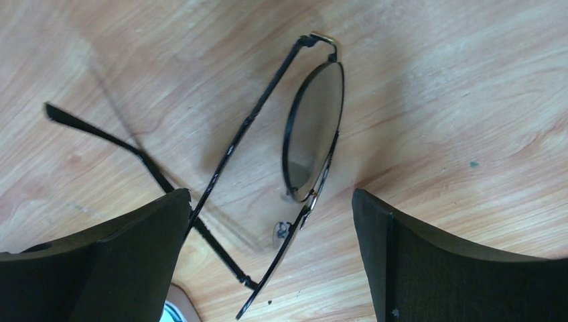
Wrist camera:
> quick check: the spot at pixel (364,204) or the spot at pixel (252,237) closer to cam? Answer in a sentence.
Comparing the spot at pixel (364,204) and the spot at pixel (252,237), the smaller distance from the camera belongs to the spot at pixel (364,204).
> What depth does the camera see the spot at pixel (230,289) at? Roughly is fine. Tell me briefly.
The spot at pixel (230,289) sits 0.21 m from the camera.
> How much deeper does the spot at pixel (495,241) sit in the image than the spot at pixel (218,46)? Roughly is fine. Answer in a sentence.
The distance from the camera to the spot at pixel (495,241) minus the distance to the spot at pixel (218,46) comes out to 0.03 m.
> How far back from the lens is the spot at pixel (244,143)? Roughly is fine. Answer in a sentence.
In camera coordinates, the spot at pixel (244,143) has a depth of 0.15 m.
